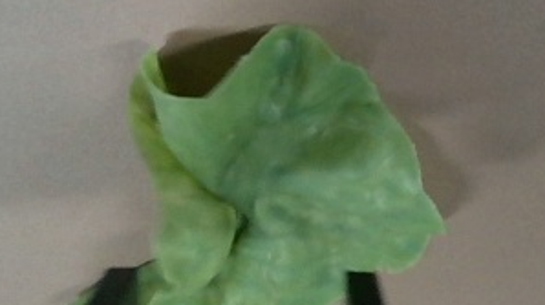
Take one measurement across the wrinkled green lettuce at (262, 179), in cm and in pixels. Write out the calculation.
Physical size ≈ 7.0 cm
Opposite edges: (161, 211), (405, 135)
Apparent size = √((405 − 161)² + (211 − 135)²) = 256 px
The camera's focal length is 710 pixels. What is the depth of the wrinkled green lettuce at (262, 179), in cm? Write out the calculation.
Distance = focal length × physical size / apparent size = 710 × 7.0 / 256 = 19.4 cm
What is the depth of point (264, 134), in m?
0.190
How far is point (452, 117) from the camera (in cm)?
20.6
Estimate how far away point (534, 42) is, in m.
0.193
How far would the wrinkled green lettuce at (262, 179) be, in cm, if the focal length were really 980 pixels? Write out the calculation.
Distance = focal length × physical size / apparent size = 980 × 7.0 / 256 = 26.8 cm
